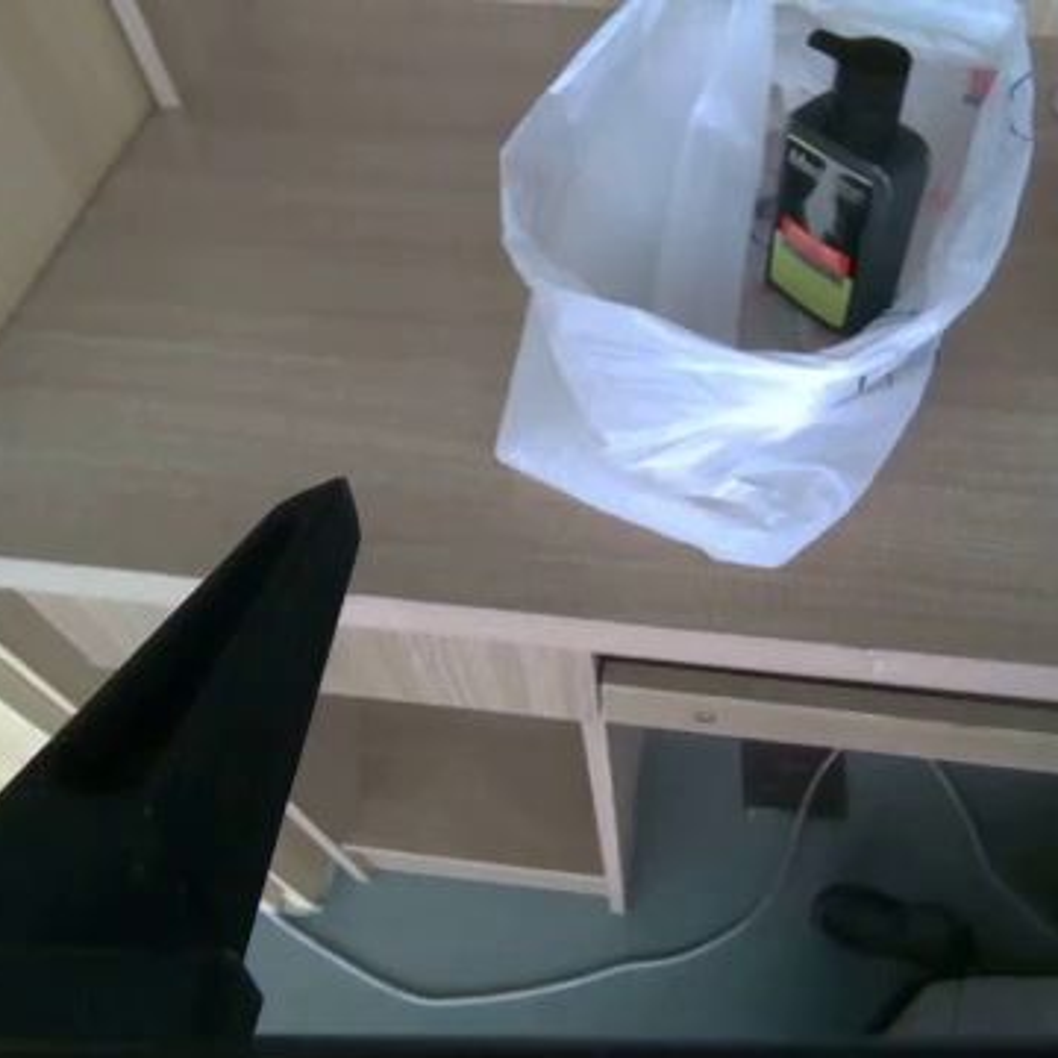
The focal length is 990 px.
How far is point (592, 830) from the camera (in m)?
0.922
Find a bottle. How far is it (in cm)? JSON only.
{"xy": [841, 192], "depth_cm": 41.7}
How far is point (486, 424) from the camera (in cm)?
44.8
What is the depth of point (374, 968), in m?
0.963
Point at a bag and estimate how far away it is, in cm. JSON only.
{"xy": [697, 412], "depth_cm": 34.9}
